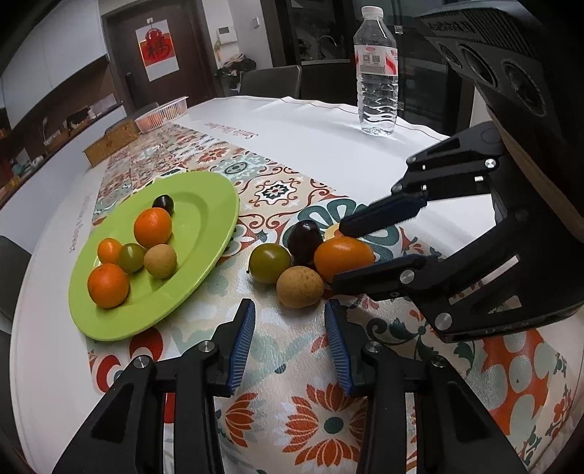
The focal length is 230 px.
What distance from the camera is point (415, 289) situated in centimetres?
8.1

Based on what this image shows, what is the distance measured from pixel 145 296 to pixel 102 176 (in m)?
0.586

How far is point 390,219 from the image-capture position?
125 millimetres

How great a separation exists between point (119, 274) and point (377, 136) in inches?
14.75

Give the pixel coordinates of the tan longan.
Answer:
(300, 286)

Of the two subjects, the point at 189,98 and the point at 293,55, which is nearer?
the point at 293,55

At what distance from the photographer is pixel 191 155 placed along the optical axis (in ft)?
1.153

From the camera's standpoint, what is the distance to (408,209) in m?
0.116

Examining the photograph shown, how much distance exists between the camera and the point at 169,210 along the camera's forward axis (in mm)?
211

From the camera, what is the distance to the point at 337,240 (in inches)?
5.24

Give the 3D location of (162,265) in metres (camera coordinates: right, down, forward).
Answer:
(-0.096, 0.013, 0.150)

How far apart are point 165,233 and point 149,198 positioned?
105 mm

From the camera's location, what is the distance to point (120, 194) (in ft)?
1.028

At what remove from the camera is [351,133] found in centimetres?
31.7

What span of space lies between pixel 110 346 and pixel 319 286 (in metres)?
0.175

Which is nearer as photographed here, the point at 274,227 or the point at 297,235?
the point at 297,235

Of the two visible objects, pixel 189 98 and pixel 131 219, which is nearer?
pixel 131 219

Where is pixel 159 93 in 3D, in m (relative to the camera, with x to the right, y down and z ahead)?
(-1.267, -1.504, 1.521)
